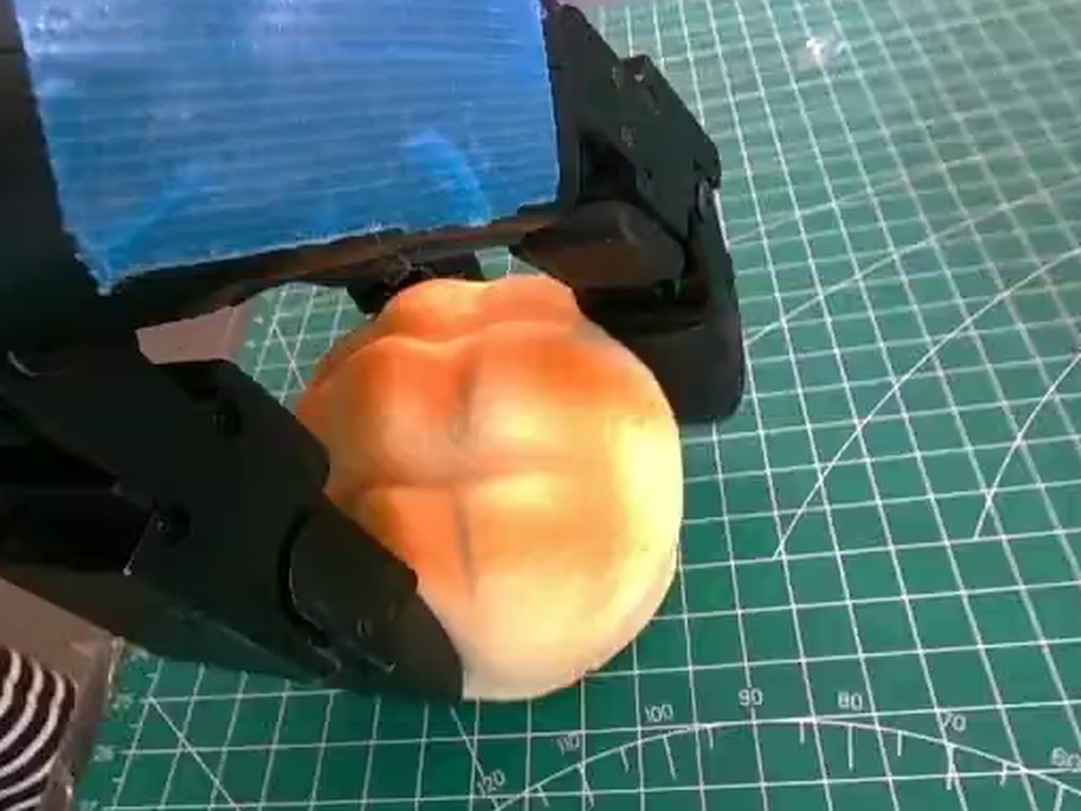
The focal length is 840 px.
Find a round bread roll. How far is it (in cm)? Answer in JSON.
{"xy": [499, 475], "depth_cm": 9.2}
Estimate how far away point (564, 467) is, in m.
0.092
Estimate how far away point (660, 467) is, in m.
0.097
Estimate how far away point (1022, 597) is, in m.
0.160
